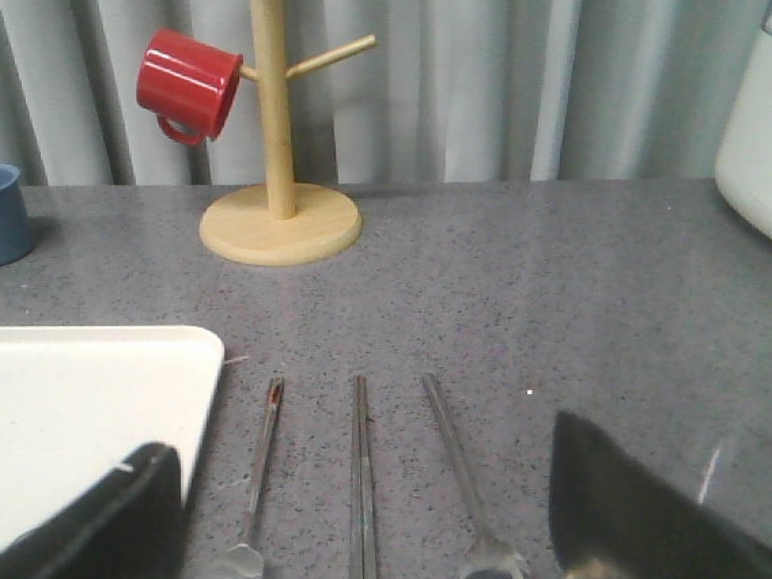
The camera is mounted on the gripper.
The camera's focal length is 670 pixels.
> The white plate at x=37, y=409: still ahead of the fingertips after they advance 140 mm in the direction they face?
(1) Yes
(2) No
(1)
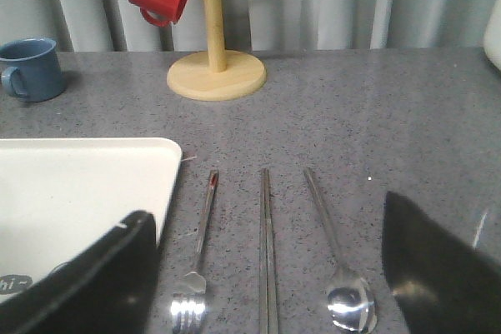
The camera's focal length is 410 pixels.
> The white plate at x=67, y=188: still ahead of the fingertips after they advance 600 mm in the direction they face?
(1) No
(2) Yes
(1)
